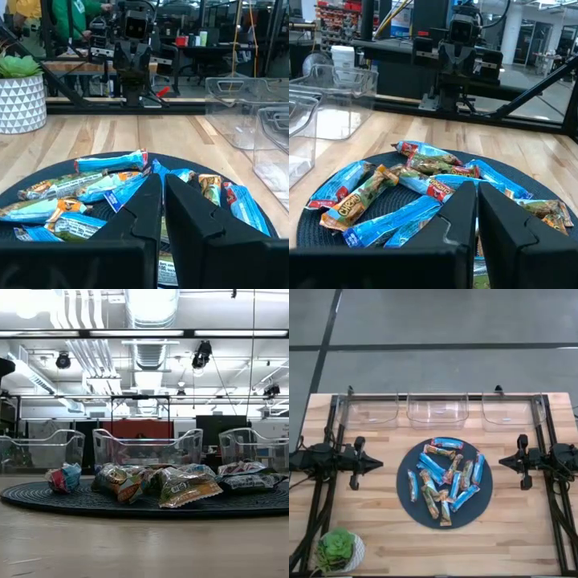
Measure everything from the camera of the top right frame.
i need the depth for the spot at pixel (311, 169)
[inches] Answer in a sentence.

The spot at pixel (311, 169) is at a depth of 14.9 in.

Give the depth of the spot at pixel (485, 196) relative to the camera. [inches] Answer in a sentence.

The spot at pixel (485, 196) lies at roughly 3.5 in from the camera.

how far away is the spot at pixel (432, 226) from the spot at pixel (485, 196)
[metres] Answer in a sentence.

The direct distance between the spot at pixel (485, 196) and the spot at pixel (432, 226) works out to 0.027 m.

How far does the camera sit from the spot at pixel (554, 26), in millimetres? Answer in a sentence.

Relative to the camera, the spot at pixel (554, 26) sits at a depth of 3753 mm.

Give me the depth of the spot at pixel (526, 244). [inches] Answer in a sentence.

In camera coordinates, the spot at pixel (526, 244) has a depth of 2.2 in.

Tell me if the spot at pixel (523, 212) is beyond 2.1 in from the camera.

Yep

